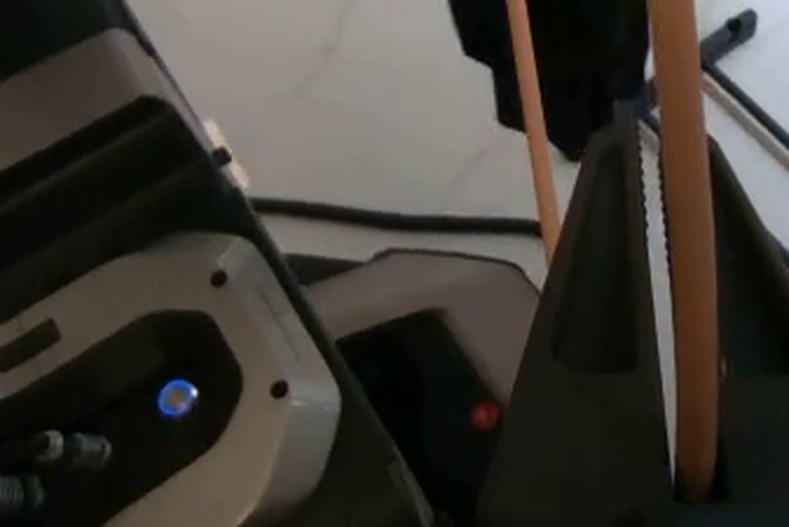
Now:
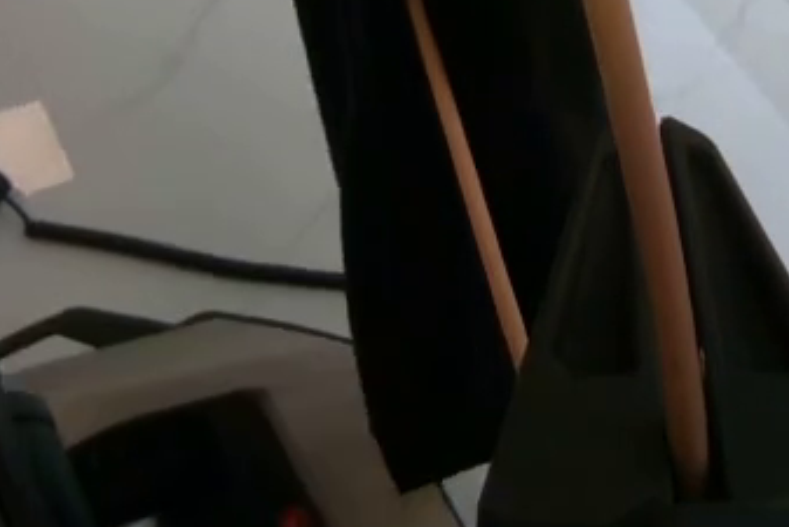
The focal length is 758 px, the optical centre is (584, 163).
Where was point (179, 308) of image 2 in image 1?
[364, 251]
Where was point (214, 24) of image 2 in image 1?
[359, 12]
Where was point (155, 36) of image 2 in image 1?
[312, 29]
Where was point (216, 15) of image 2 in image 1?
[359, 3]
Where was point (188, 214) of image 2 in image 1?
[359, 177]
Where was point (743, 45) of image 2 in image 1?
out of view
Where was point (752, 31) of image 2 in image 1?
out of view
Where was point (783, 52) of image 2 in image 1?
out of view
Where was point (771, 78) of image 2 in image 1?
out of view
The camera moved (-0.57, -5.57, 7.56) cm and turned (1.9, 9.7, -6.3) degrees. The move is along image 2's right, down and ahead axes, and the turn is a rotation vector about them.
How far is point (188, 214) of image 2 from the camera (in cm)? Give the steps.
In image 1: (359, 177)
Lens distortion: small
With the camera's turn undone = (359, 177) rotated by (-1.9, -9.7, 6.3) degrees = (209, 170)
Parallax in y = 170 - 214 = -44 px
Pixels from centre = 170 - 163 = 7 px
Depth = (focal length · move down - pixels from centre · move ahead) / parallax = (758 · (-5.57) - 7 · 7.56) / (-44) = (-4222.06 - 52.92) / (-44) = -4274.98 / (-44) = 97.2 cm
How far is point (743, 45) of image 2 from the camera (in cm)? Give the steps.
In image 1: out of view, so can't triangulate
Depth by eye ≈ 135.6 cm
